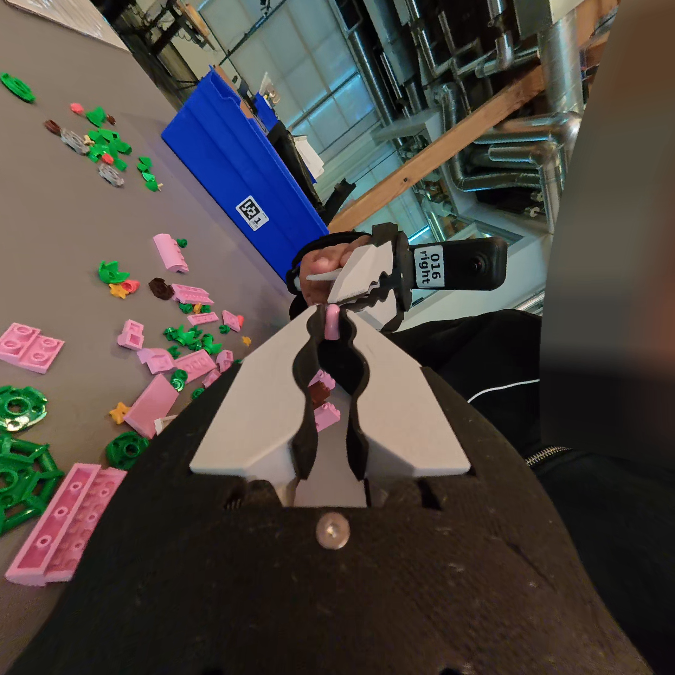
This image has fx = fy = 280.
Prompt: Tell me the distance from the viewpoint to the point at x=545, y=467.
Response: 27.1 cm

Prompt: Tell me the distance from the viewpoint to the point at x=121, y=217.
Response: 20.6 cm

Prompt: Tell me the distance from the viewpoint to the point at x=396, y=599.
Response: 4.3 cm

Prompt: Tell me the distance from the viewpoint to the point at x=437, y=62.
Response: 356.4 cm

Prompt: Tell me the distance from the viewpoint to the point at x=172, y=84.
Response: 330.0 cm

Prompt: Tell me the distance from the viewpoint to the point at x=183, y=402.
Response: 16.4 cm

